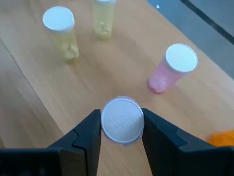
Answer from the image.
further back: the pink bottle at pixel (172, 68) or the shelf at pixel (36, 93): The shelf.
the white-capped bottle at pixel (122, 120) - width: 25 millimeters.
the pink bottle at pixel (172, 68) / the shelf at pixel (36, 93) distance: 140 millimeters.
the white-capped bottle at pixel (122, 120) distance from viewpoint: 91 millimeters.
